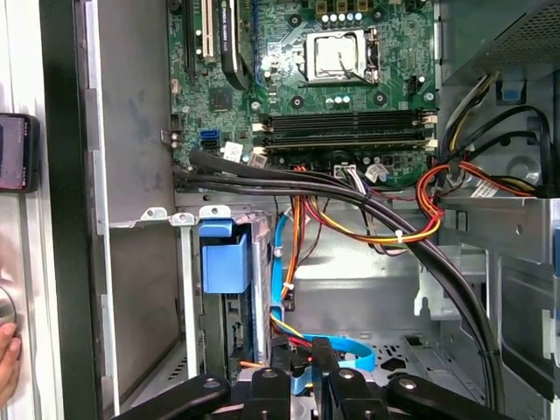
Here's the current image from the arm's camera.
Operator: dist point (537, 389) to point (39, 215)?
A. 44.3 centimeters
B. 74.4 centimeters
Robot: A.
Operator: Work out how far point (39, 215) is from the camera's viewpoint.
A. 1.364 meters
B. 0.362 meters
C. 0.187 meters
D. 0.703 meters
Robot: B.
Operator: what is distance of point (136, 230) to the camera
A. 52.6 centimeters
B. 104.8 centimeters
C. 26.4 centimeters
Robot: C.
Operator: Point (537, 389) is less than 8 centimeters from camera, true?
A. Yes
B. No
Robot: B.
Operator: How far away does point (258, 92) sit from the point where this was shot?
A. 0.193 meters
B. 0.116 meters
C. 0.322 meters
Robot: C.
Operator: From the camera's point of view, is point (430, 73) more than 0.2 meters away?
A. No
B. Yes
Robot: B.
